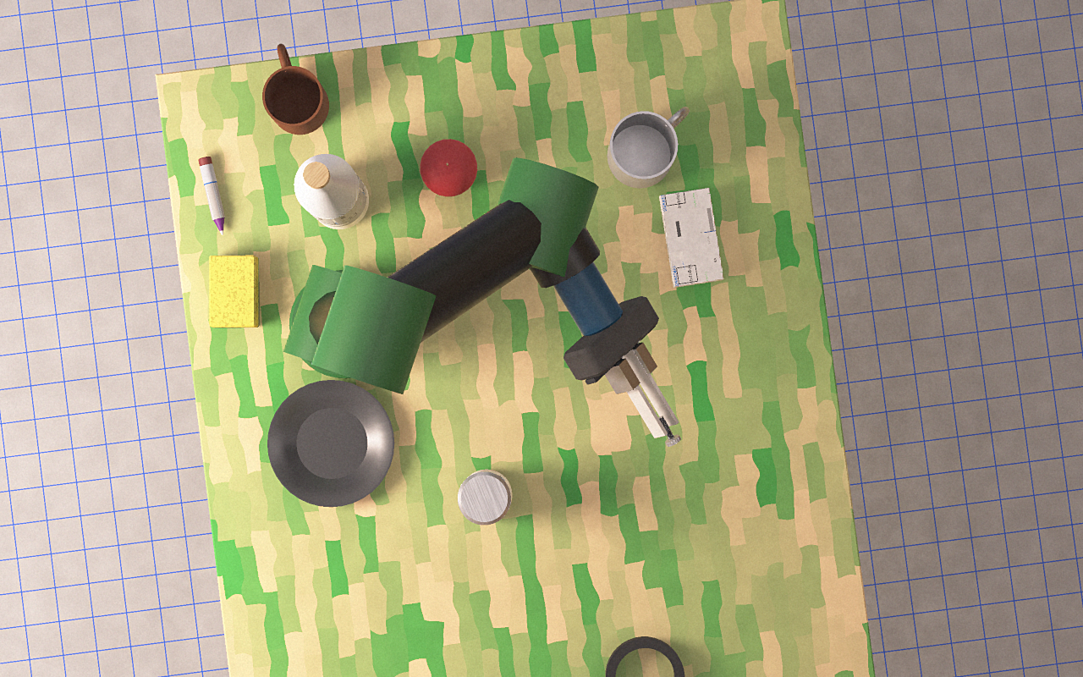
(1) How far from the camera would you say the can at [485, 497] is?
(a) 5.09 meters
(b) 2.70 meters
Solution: (b)
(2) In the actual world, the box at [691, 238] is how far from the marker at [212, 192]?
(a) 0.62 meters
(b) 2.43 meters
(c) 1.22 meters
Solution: (a)
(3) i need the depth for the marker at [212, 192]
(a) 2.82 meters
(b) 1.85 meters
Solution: (a)
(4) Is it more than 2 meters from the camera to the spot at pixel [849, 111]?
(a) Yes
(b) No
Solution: (a)
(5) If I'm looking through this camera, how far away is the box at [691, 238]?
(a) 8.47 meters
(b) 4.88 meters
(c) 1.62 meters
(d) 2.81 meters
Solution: (d)
